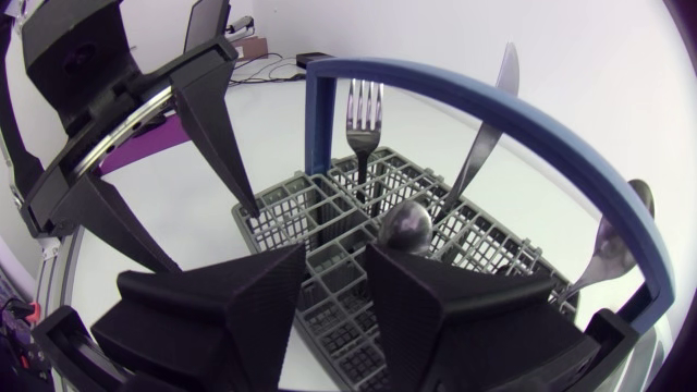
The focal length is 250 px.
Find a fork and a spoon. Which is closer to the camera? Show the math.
Fork: at (364, 108), depth: about 15.6 cm
Spoon: at (405, 228), depth: about 9.9 cm
Depths: 9.9 < 15.6
Closer: spoon
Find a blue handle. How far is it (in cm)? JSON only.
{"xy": [318, 131], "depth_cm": 16.4}
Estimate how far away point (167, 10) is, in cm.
153.6
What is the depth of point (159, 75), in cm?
9.6
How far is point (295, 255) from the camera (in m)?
0.083
